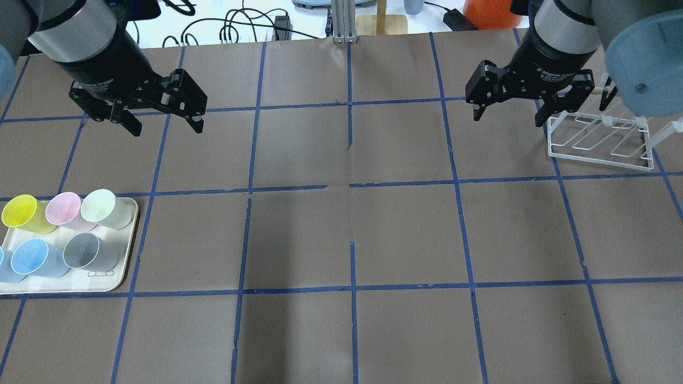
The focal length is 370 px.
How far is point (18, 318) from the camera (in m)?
0.800
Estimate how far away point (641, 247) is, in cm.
79.2
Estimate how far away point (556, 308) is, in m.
0.748
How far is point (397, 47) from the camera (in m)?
1.048
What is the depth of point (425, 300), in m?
0.769
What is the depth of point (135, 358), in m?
0.751
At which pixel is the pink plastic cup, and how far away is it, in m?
(64, 209), 0.851 m
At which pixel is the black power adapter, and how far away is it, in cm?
(457, 21), 115.4 cm
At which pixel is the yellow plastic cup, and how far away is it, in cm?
(22, 211), 84.8 cm
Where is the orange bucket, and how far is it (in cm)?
(484, 14), 110.2 cm
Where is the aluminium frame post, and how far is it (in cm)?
(343, 12), 97.0 cm
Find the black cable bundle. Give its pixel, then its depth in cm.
(278, 21), 121.9 cm
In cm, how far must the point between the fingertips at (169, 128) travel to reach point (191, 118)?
5.9
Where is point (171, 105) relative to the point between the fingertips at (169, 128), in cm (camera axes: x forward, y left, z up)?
-6.8, -3.4, 1.6
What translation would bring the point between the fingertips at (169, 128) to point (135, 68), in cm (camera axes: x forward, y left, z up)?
-12.9, -2.4, 4.2
